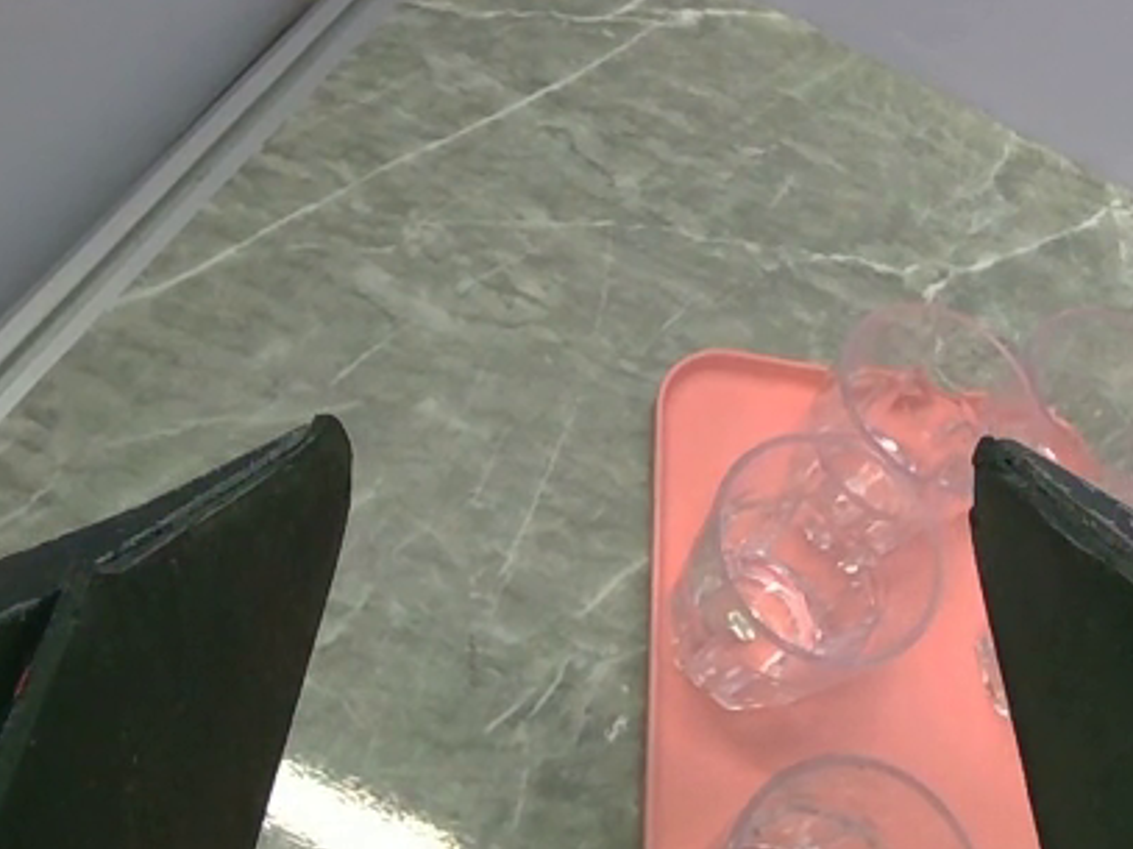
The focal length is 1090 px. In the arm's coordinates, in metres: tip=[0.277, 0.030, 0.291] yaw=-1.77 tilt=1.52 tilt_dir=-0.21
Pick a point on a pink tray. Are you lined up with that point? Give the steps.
Pink tray: pixel (922, 716)
Spot straight below the gripper: (429, 845)
Gap right in the picture: about 0.187 m
Gap up in the picture: about 0.061 m
Picture right, in the arm's axes = (cos(yaw), sin(yaw)) = (cos(-1.77), sin(-1.77)) = (-0.198, -0.980)
Picture up, in the arm's axes = (-sin(yaw), cos(yaw)) = (0.980, -0.198)
Move = gap right * picture right + gap up * picture up = 0.187 * (-0.198, -0.980) + 0.061 * (0.980, -0.198) = (0.023, -0.195) m
New position = tip + move = (0.277, 0.030) + (0.023, -0.195) = (0.300, -0.165) m
Length of the move = sqrt(0.023^2 + (-0.195)^2) = 0.196 m
Lined up (within 0.02 m)? 0.196 >= 0.02, so no
